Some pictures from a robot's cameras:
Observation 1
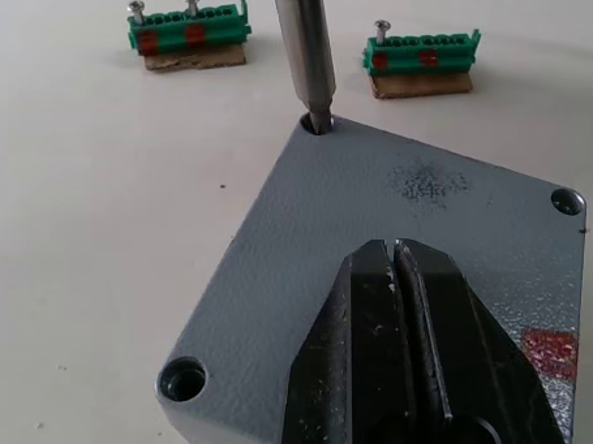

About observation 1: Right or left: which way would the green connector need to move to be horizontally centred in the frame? left
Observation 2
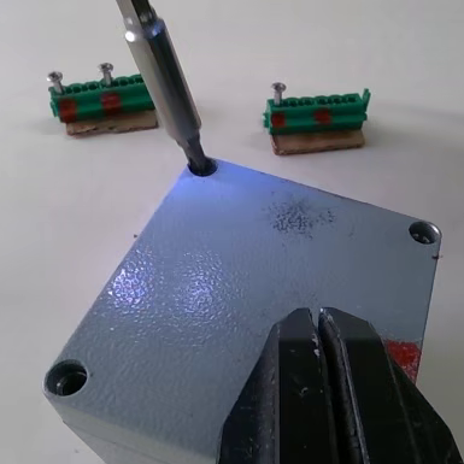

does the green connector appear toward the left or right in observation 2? right
